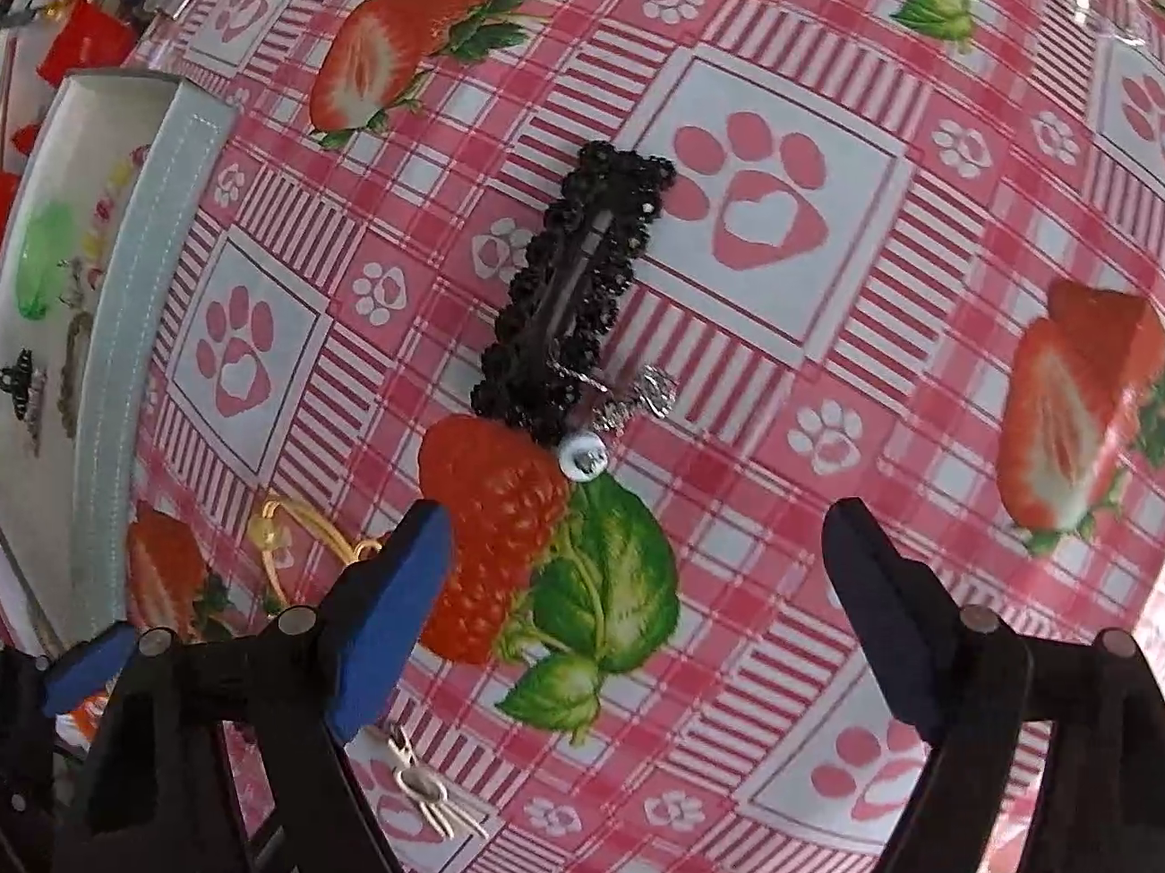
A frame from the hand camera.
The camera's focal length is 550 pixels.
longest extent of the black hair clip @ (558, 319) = 8 centimeters
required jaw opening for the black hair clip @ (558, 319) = 3 centimeters
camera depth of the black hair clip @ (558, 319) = 13 centimeters
